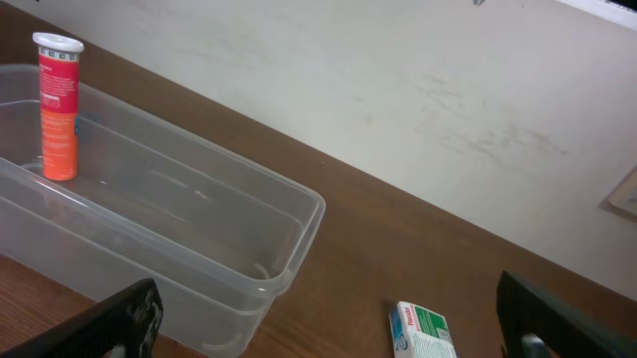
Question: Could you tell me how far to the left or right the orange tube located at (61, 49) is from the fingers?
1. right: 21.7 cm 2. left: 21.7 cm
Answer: 2.

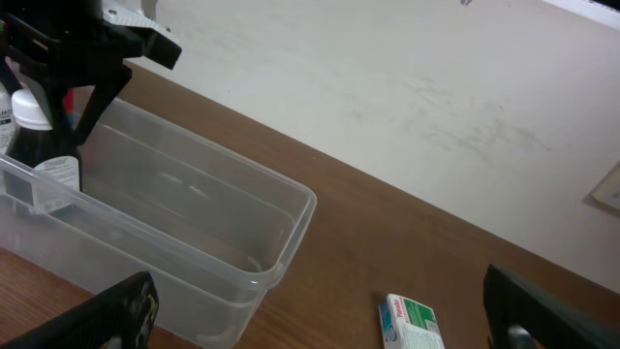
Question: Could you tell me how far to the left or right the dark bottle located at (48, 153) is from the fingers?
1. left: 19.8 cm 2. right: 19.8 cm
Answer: 1.

